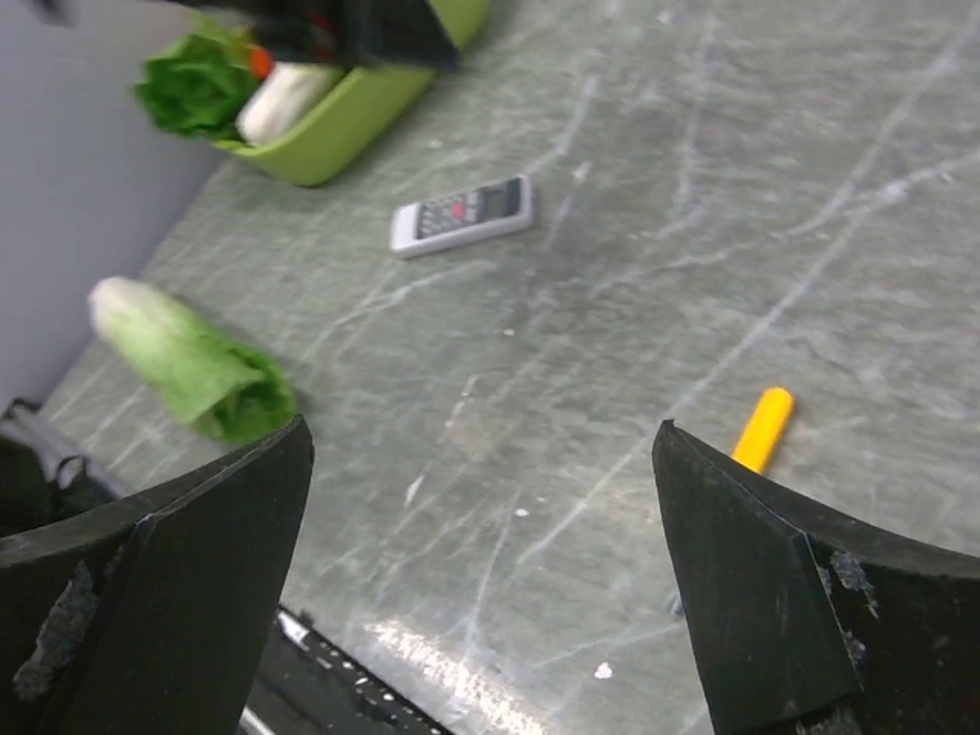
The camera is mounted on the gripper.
<question>Would a coin placed midway between the white remote control at (492, 210) and the yellow screwdriver handle at (757, 444) be on the right of the yellow screwdriver handle at (757, 444) in the photo?</question>
<answer>No.</answer>
<question>Which way would a fan aimed from the yellow screwdriver handle at (757, 444) at the white remote control at (492, 210) push the air, right or left as seen by the camera?</question>
<answer>Left.</answer>
<question>Consider two claims. First: the white remote control at (492, 210) is farther from the lens than the yellow screwdriver handle at (757, 444). Second: the yellow screwdriver handle at (757, 444) is farther from the lens than the white remote control at (492, 210). Which one is correct, the second claim or the first claim?</question>
<answer>The first claim.</answer>
